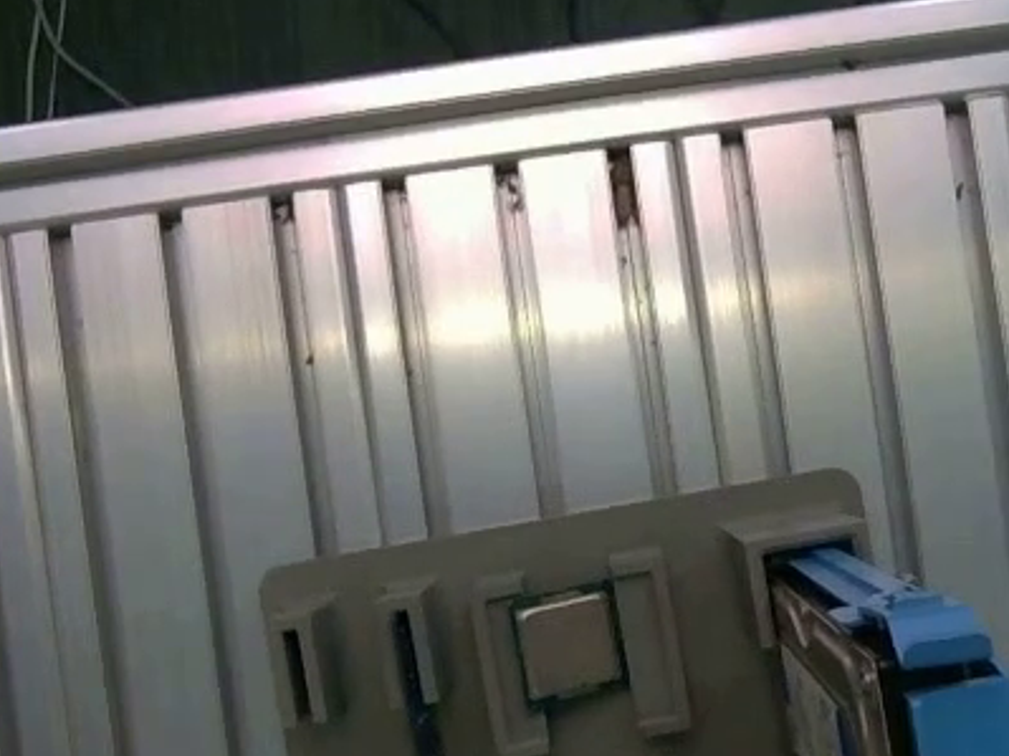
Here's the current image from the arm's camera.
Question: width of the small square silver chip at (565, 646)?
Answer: 3.2 centimetres

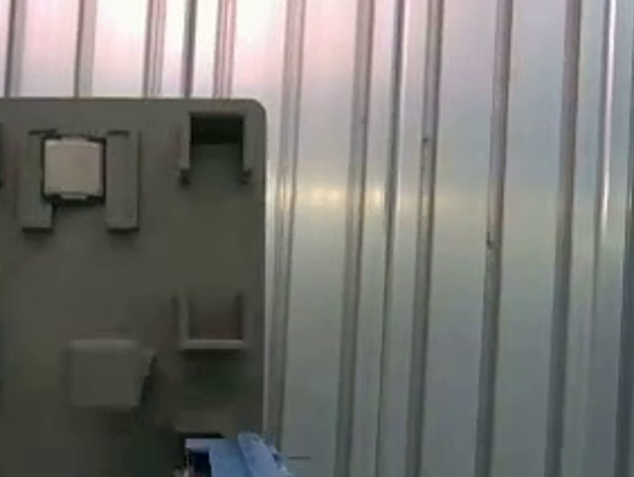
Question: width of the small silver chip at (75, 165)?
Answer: 3.3 centimetres

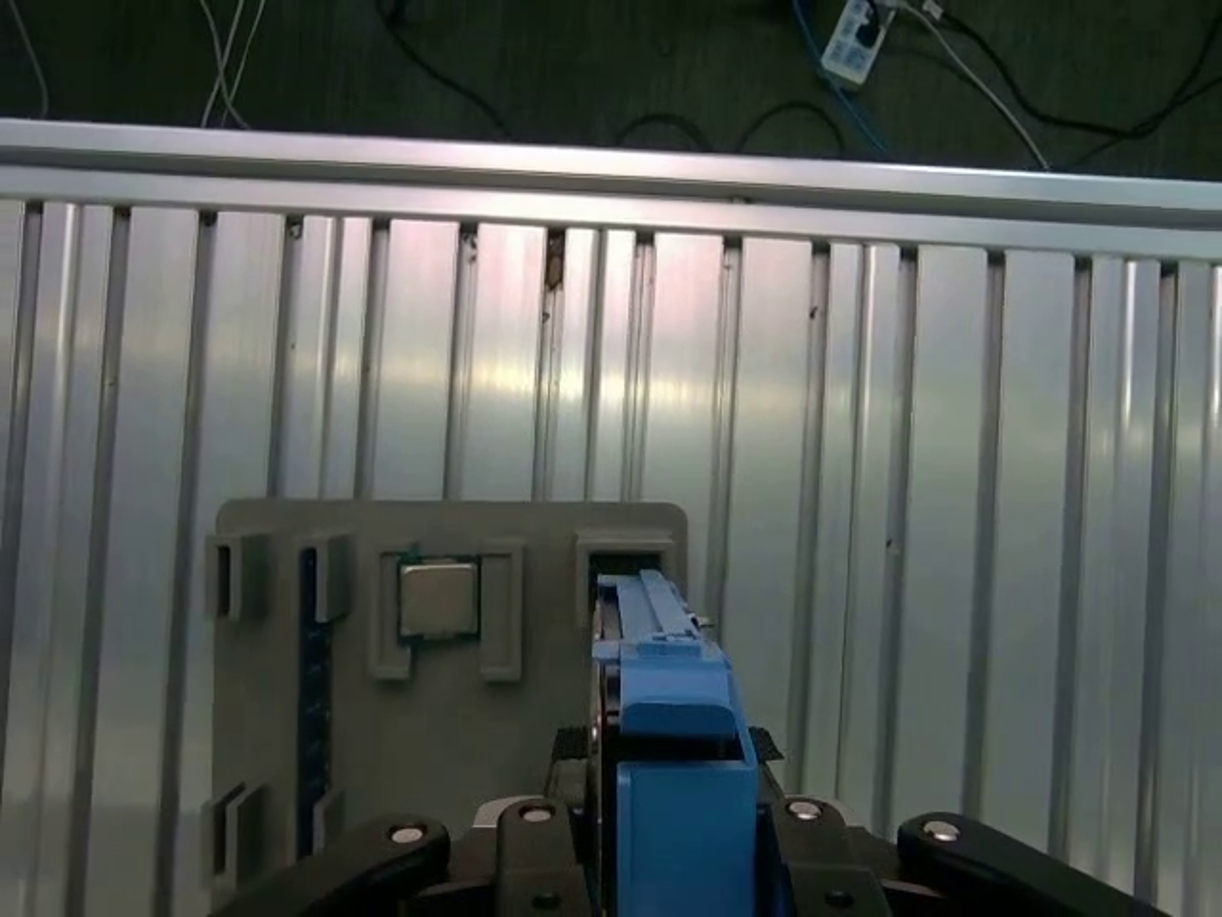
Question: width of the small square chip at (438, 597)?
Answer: 3.3 centimetres

